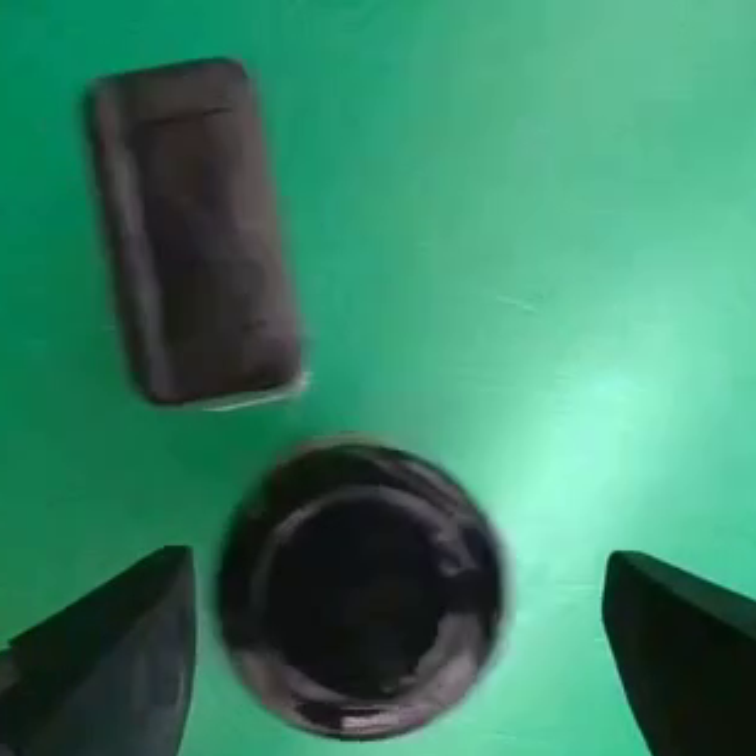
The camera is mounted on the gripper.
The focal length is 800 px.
To blur out the dark boxy tin at (194, 233) for privacy, which half of the image should I blur, left or right?
A: left
B: right

A

Which side of centre would the dark boxy tin at (194, 233) appear on in a copy of this photo wrongly mirrored left-to-right twice, left or right?
A: left
B: right

A

